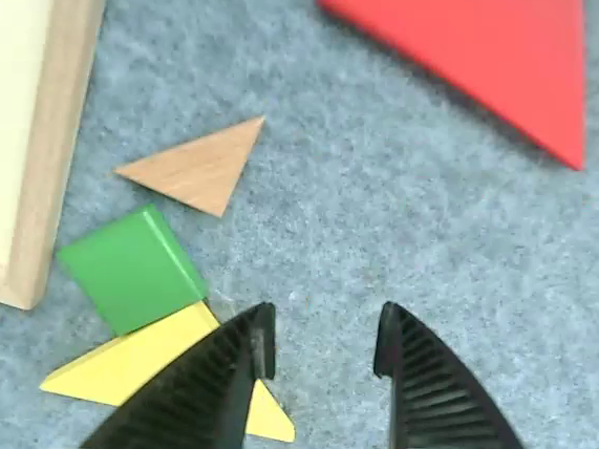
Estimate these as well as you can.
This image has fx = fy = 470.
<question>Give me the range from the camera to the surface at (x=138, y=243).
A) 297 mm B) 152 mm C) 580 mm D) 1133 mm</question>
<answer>B)</answer>
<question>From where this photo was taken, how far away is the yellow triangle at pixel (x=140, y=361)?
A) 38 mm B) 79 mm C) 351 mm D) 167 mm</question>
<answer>D)</answer>
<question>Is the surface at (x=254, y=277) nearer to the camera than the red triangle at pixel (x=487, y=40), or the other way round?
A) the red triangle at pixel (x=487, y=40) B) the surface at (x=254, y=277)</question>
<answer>A)</answer>
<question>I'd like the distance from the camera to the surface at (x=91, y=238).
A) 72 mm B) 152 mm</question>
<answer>B)</answer>
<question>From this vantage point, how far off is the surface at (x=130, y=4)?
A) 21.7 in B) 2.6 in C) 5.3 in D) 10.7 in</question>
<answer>C)</answer>
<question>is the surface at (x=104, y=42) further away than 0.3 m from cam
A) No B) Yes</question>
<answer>A)</answer>
